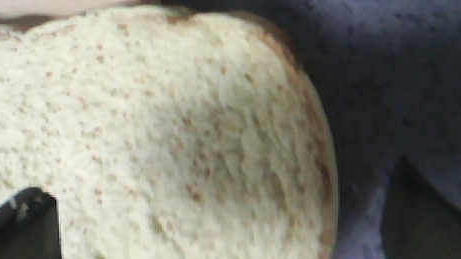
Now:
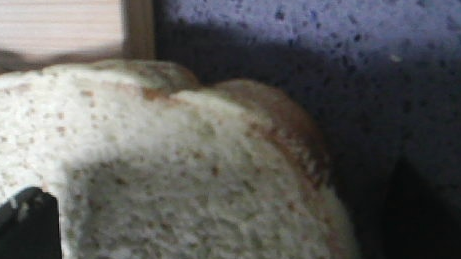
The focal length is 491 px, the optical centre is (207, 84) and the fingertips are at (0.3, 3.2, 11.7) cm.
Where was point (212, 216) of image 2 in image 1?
[222, 106]
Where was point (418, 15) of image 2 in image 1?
out of view
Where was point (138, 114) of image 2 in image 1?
[164, 36]
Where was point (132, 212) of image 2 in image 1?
[159, 115]
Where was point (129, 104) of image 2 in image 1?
[156, 29]
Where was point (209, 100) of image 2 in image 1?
[218, 18]
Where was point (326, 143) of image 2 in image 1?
[299, 47]
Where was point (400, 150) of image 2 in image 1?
[349, 63]
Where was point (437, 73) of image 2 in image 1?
[369, 4]
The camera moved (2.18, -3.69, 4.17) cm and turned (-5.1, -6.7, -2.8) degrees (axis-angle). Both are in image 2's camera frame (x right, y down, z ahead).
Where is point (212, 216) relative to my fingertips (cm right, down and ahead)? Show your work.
Same point in image 1: (222, 106)
Lens distortion: small
Corrected for the turn = (222, 106) rotated by (5.1, 6.7, 2.8) degrees = (280, 64)
Disparity in y = 64 - 216 = -152 px
Pixels from centre = 64 - 84 = -20 px
Depth = (focal length × move down - pixels from centre × move ahead) / disparity = (491 × (-3.69) - (-20) × 4.17) / (-152) = (-1811.79 - (-83.4)) / (-152) = -1728.39 / (-152) = 11.4 cm
Right of the camera = (x - centre x) × depth / focal length = (212 - 207) × 11.4 / 491 = 0.1 cm
Down from the camera = (y - centre y) × depth / focal length = (216 - 84) × 11.4 / 491 = 3.1 cm
From the fingertips = (right, down, depth) - fingertips = (0.1, 3.1, 11.4) - (0.3, 3.2, 11.7) = (-0.2, -0.1, -0.3) cm
Between the fingers? yes
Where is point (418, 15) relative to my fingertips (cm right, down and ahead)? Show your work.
Same point in image 1: out of view, so can't triangulate
Depth by eye ≈ 11.9 cm
Right of the camera = (x - centre x) × depth / focal length = (418 - 207) × 11.9 / 491 = 5.1 cm
Down from the camera = (y - centre y) × depth / focal length = (15 - 84) × 11.9 / 491 = -1.7 cm
From the fingertips = (right, down, depth) - fingertips = (5.1, -1.7, 11.9) - (0.3, 3.2, 11.7) = (4.8, -4.9, 0.2) cm
Between the fingers? no
